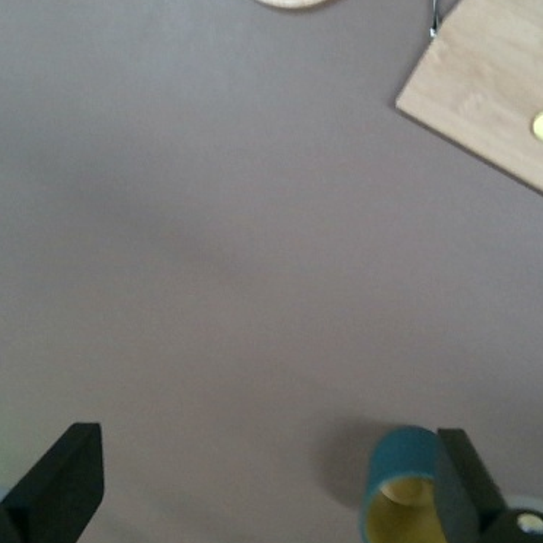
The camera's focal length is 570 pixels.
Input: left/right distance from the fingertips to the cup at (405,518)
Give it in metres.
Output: 0.093 metres to the right
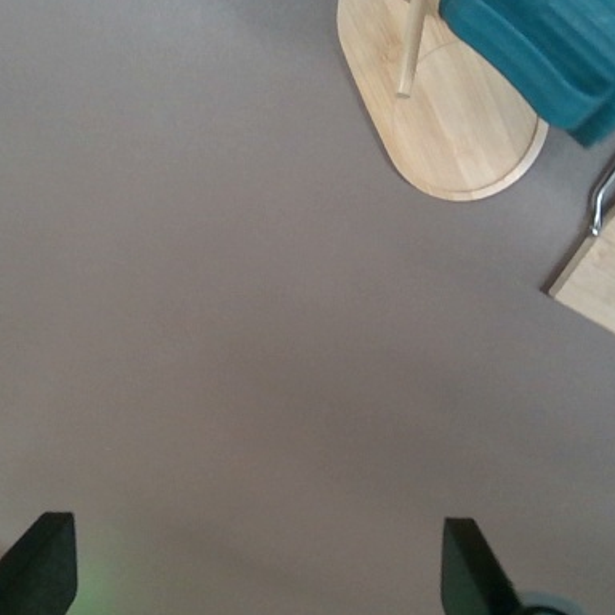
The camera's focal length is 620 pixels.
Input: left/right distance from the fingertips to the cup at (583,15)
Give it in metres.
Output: 0.123 metres to the right
